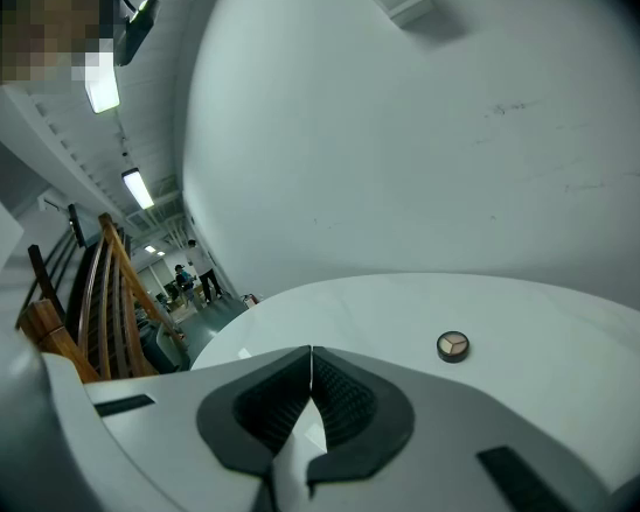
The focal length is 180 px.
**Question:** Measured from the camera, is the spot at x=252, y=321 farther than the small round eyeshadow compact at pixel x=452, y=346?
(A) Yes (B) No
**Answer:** A

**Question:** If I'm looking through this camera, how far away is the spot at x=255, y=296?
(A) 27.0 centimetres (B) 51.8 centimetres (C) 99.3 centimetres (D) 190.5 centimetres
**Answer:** D

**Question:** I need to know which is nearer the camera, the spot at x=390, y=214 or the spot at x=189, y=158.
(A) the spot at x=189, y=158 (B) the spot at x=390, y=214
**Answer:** B

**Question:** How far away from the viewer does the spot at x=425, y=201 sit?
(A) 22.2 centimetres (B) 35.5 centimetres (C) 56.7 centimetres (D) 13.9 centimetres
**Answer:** B

